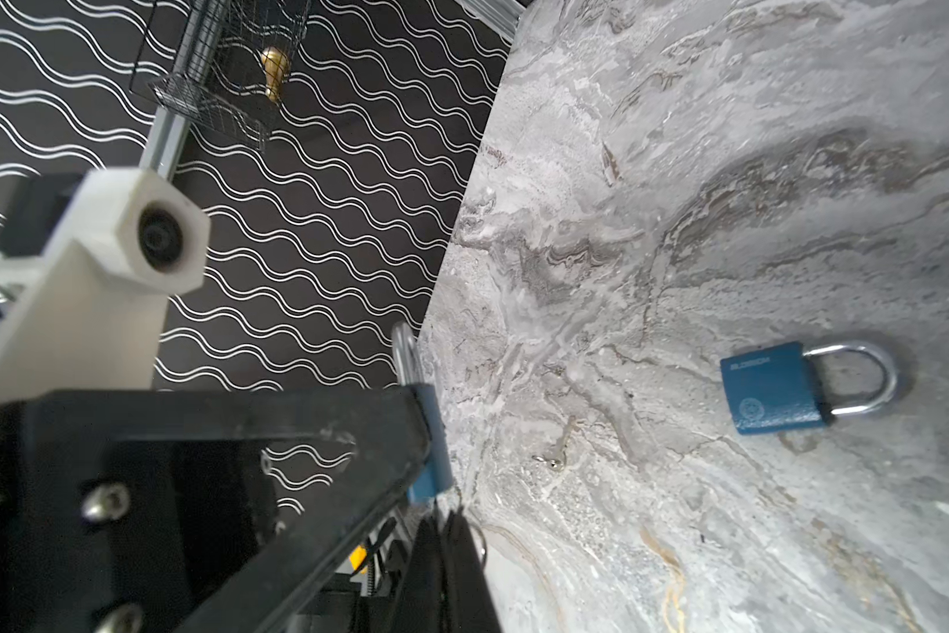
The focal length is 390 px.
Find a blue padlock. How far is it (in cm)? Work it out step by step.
Location: (773, 387)
Edges: (806, 348), (816, 426)
Size in the image = √((816 - 806)² + (426 - 348)²) = 79 px
Real size ≈ 3.4 cm
Distance from the camera = focal length · real size / size in the image = 390 · 3.4 / 79 = 16.8 cm
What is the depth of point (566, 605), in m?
0.263
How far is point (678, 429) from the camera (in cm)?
23.2
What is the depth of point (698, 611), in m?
0.199
